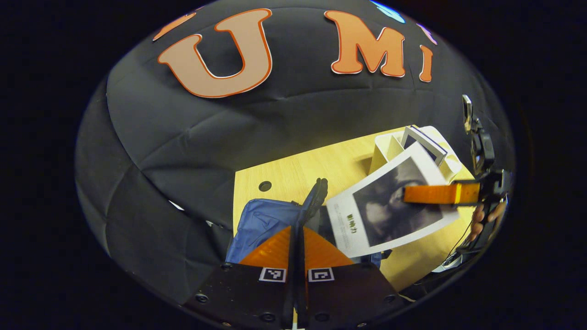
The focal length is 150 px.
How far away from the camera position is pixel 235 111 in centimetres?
43.6

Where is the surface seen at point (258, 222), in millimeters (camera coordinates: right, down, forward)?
(-97, 171, 377)

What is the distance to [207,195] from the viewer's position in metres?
0.651

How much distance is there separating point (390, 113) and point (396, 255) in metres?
0.704

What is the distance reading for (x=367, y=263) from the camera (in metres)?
0.064

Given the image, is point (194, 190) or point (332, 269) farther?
point (194, 190)

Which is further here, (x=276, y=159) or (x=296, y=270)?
(x=276, y=159)

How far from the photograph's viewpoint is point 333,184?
1.822 feet

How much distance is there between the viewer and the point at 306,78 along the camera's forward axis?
373mm

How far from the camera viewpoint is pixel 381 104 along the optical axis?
515 millimetres

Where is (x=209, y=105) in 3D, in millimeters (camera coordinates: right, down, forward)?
(-275, -236, 381)

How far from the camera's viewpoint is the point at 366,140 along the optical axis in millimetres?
691

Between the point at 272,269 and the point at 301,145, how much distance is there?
0.628 meters

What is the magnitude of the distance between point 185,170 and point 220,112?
12.73 inches

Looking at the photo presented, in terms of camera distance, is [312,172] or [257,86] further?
[312,172]

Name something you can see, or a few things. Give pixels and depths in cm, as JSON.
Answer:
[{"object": "bench", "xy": [293, 174], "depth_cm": 63.5}]

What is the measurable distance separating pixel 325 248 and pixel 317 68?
1.603ft

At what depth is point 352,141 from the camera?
0.706m
